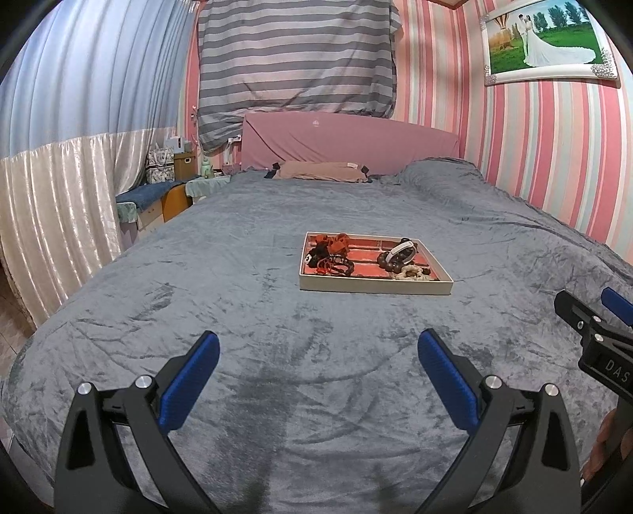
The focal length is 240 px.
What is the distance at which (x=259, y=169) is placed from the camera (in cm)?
188.3

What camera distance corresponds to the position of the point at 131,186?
1.549 meters

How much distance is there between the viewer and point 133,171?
4.958ft

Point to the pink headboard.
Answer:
(348, 142)

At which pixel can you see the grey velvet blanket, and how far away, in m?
[237, 316], 0.393 m

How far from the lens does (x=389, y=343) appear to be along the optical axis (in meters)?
0.352

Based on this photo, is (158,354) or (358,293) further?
(358,293)

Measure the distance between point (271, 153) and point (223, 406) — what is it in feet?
6.662

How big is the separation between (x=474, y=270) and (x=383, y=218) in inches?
17.45

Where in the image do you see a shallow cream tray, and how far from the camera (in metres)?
[376,286], 0.469 metres

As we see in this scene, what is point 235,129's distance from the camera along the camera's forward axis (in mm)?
1878

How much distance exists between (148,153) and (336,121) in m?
1.669

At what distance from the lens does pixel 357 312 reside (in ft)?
1.373

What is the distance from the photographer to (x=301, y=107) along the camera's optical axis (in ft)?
6.005

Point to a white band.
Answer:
(396,251)

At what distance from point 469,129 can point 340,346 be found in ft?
7.602

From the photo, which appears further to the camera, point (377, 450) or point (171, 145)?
point (171, 145)

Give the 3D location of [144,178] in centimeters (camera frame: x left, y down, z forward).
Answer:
(153.1, -71.7, 168.2)

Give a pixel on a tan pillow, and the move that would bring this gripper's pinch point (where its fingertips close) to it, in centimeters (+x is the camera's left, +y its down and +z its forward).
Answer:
(320, 170), offset (-2.8, -71.8, 166.6)

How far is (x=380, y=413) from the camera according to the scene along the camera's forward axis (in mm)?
243

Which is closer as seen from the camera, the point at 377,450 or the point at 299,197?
the point at 377,450

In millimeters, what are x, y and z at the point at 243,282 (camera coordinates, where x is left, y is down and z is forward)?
(152, 48, 488)
